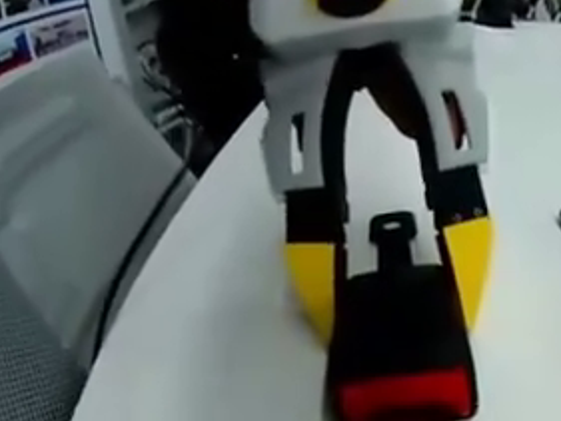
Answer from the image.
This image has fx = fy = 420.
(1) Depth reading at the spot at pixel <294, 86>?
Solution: approximately 180 millimeters
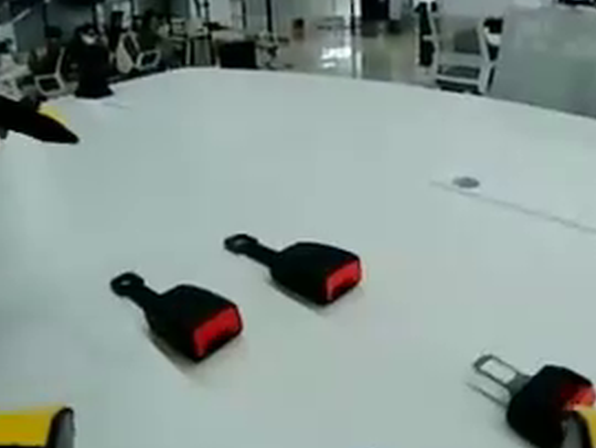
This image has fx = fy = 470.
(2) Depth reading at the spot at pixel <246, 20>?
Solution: approximately 6031 millimeters
